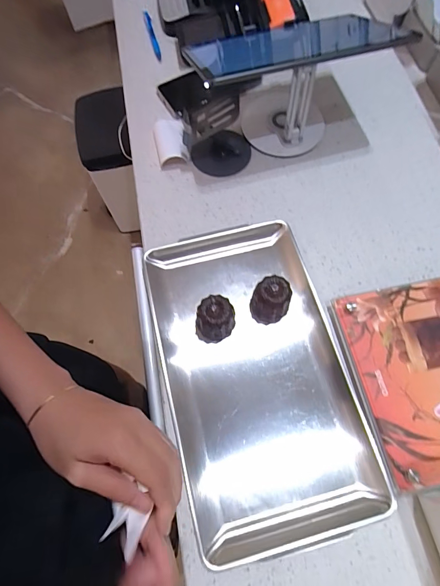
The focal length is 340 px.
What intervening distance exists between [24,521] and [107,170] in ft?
3.212

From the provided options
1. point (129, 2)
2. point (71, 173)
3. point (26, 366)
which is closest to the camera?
point (26, 366)

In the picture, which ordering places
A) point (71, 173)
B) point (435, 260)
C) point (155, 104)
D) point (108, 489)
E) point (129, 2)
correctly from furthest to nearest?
point (71, 173), point (129, 2), point (155, 104), point (435, 260), point (108, 489)

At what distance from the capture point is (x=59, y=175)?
4.857 feet

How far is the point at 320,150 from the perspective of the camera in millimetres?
499

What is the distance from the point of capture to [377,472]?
1.118ft

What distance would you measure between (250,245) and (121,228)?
0.986m

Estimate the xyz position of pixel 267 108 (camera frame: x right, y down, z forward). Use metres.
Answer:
(0.074, -0.286, 0.520)

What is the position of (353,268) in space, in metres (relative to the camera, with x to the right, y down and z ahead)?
(0.175, -0.033, 0.439)

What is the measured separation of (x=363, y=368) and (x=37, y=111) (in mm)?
1822

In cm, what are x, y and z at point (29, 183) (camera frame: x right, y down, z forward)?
(-86.1, -49.3, 151.4)

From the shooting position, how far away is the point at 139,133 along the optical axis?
20.27 inches

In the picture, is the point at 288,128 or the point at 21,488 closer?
the point at 21,488

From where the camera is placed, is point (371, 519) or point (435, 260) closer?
point (371, 519)

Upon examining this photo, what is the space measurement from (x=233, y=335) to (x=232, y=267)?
8.8 centimetres

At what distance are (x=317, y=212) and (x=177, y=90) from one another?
0.328 metres

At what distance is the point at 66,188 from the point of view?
1.463 m

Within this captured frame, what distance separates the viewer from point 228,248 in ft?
1.413

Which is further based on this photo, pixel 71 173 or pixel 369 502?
pixel 71 173

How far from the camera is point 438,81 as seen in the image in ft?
1.730

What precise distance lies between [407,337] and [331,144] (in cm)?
30.1

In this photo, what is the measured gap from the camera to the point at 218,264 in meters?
0.430

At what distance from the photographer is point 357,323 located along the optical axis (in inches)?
15.46
